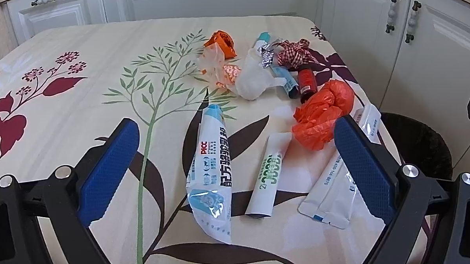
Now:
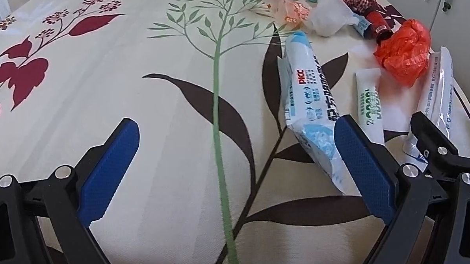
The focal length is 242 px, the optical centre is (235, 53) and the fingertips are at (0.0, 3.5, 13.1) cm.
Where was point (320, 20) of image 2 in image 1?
[243, 86]
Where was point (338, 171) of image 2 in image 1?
[224, 225]
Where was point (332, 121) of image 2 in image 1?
[222, 186]
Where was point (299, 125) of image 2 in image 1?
[193, 189]
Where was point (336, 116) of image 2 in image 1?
[227, 182]
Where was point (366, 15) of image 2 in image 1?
[299, 72]
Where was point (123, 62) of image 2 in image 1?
[82, 125]
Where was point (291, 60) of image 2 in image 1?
[200, 132]
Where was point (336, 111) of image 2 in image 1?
[228, 178]
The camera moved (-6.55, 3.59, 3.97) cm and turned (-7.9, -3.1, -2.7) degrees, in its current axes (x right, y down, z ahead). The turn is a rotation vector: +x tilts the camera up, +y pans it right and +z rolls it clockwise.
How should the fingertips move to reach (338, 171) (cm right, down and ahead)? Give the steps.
Same point in image 1: (224, 225)
Lens distortion: too large to triangulate
Depth: about 11.2 cm
Right of the camera: about 5.6 cm
Down from the camera: about 6.5 cm
From the fingertips = (right, down, depth) - fingertips = (5.6, 6.5, 11.2) - (0.0, 3.5, 13.1) = (5.6, 3.0, -1.9) cm
If I closed now, would that point be between the fingertips? no
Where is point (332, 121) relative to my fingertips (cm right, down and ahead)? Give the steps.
Same point in image 1: (222, 186)
Lens distortion: too large to triangulate
Depth: about 13.9 cm
Right of the camera: about 6.1 cm
Down from the camera: about 4.3 cm
From the fingertips = (right, down, depth) - fingertips = (6.1, 4.3, 13.9) - (0.0, 3.5, 13.1) = (6.1, 0.8, 0.8) cm
If I closed now, would that point be between the fingertips? no
